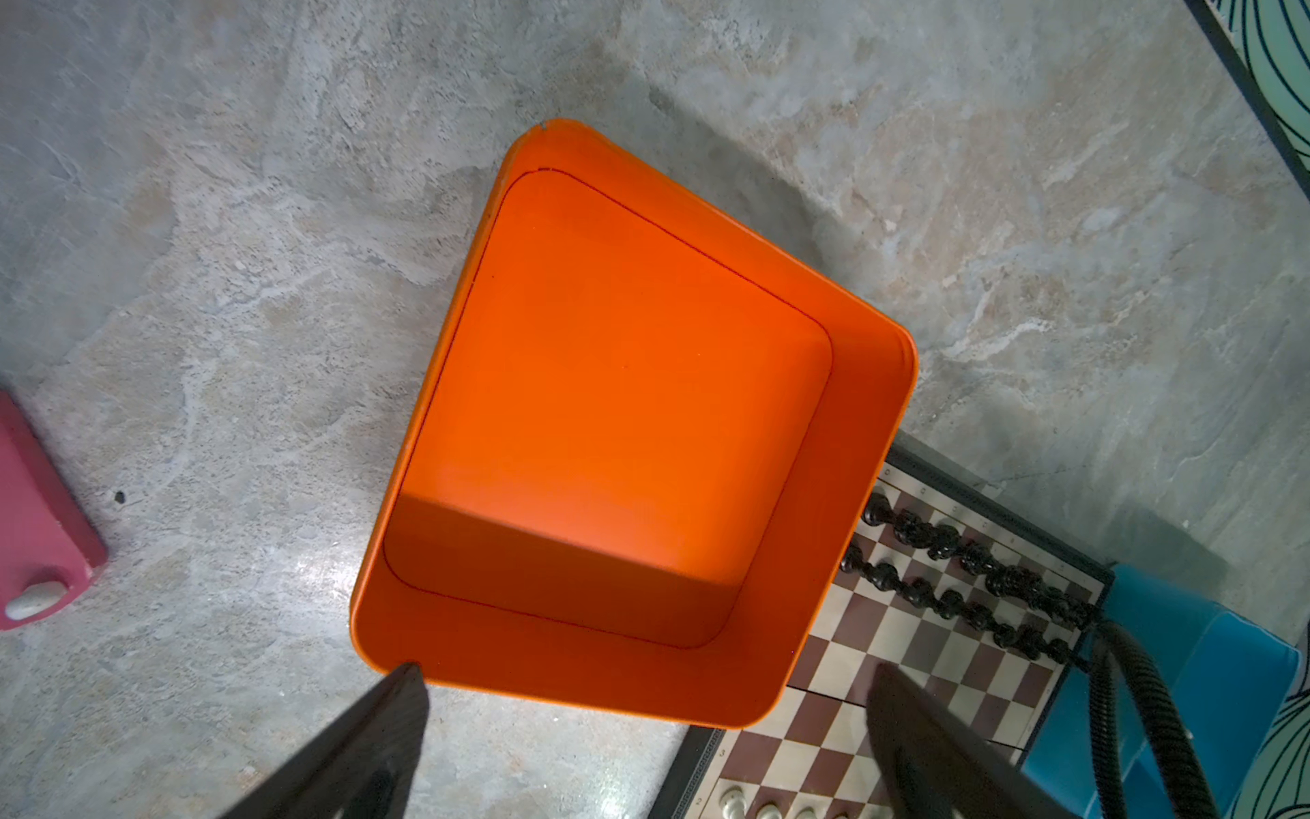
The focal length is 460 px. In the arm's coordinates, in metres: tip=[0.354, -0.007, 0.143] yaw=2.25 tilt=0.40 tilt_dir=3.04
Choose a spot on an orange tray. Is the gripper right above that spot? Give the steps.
Orange tray: at (666, 394)
Spot straight below the gripper: (560, 483)
Error right in the image ≈ 0.054 m
Error up in the image ≈ 0.038 m
Image right, in the arm's axes = (cos(yaw), sin(yaw)) = (cos(2.25), sin(2.25)) = (-0.628, 0.778)
Image up, in the arm's axes = (-sin(yaw), cos(yaw)) = (-0.778, -0.628)
Move = error right × image right + error up × image up = 0.054 × (-0.628, 0.778) + 0.038 × (-0.778, -0.628) = (-0.063, 0.018) m
Target = tip + move = (0.354, -0.007) + (-0.063, 0.018) = (0.291, 0.011) m
Length of the move = √((-0.063)² + 0.018²) = 0.066 m
Lined up (within 0.02 m)? 0.066 ≥ 0.02, so no
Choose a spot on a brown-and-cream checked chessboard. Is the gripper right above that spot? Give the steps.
Brown-and-cream checked chessboard: at (798, 760)
Spot straight below the gripper: (560, 483)
Error right in the image ≈ 0.138 m
Error up in the image ≈ -0.177 m
Image right, in the arm's axes = (cos(yaw), sin(yaw)) = (cos(2.25), sin(2.25)) = (-0.628, 0.778)
Image up, in the arm's axes = (-sin(yaw), cos(yaw)) = (-0.778, -0.628)
Move = error right × image right + error up × image up = 0.138 × (-0.628, 0.778) + (-0.177) × (-0.778, -0.628) = (0.051, 0.219) m
Target = tip + move = (0.354, -0.007) + (0.051, 0.219) = (0.405, 0.212) m
Length of the move = √(0.051² + 0.219²) = 0.225 m
Lined up (within 0.02 m)? 0.225 ≥ 0.02, so no
